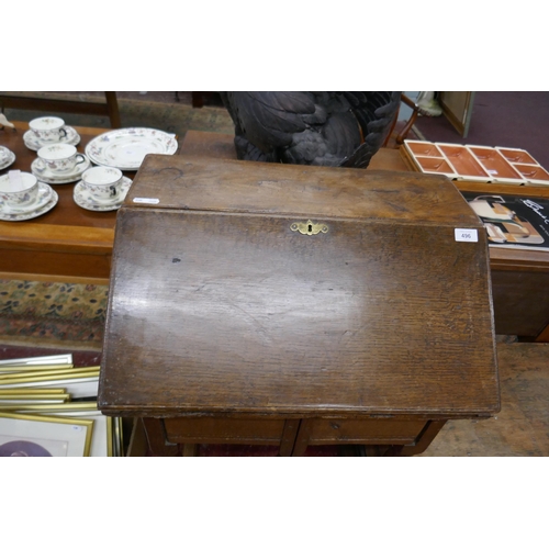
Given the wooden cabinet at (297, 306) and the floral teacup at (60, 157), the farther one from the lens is the floral teacup.
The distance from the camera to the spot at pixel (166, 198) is 1047 mm.
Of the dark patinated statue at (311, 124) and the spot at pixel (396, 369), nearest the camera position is the spot at pixel (396, 369).
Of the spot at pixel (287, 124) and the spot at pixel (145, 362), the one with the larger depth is the spot at pixel (287, 124).
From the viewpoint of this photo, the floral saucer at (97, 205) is 1281 mm away.
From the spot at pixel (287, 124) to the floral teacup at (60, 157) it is 585 mm.
